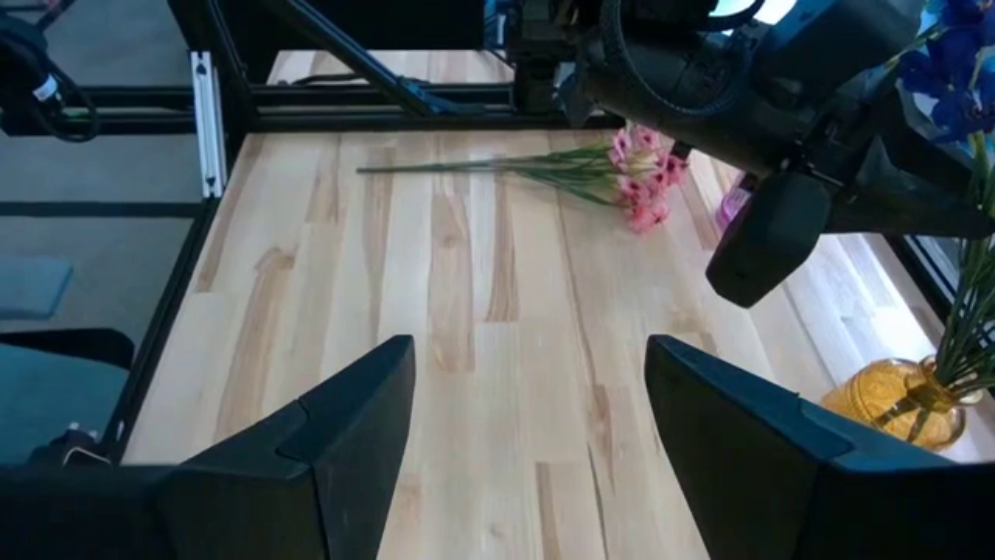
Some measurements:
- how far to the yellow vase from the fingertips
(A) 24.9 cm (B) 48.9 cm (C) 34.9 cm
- C
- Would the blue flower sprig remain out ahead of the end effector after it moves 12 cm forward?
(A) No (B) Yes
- B
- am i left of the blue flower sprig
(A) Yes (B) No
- A
